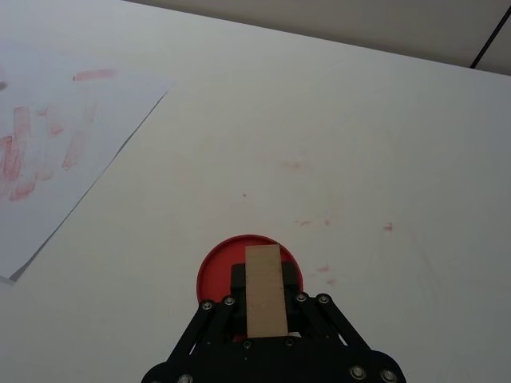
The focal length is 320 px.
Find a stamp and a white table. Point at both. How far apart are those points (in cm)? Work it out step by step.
Stamp: pixel (264, 289), depth ≈ 14.5 cm
White table: pixel (359, 135), depth ≈ 27.7 cm
Difference in the image plane ≈ 13.0 cm
Depth difference = 27.7 - 14.5 = 13.2 cm
Total distance = √(difference in the image plane² + depth difference²) = √(13.0² + 13.2²) = 18.5 cm
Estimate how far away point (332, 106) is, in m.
0.294
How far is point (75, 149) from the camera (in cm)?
26.8
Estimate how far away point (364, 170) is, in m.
0.256
